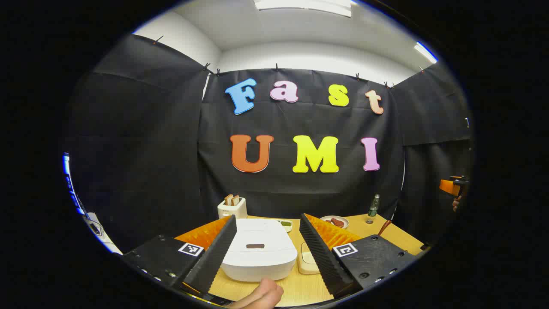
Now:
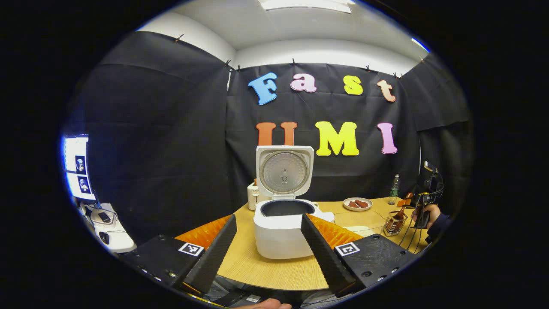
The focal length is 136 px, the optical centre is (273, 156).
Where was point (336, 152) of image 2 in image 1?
[314, 169]
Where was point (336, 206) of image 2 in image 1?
hidden
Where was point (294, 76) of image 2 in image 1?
[275, 83]
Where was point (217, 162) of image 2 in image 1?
[189, 175]
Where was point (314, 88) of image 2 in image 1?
[295, 98]
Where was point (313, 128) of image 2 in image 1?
[291, 143]
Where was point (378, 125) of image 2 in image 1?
[362, 140]
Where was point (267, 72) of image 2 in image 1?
[247, 78]
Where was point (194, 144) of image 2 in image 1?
[164, 158]
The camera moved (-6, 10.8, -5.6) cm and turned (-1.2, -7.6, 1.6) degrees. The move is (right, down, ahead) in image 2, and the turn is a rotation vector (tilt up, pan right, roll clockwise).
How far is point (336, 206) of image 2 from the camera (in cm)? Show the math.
Match in image 1: hidden, so can't triangulate
Estimated depth ~ 76.0 cm
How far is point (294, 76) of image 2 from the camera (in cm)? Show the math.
Match in image 1: (275, 83)
Lens distortion: too large to triangulate
Estimated depth ~ 103.4 cm
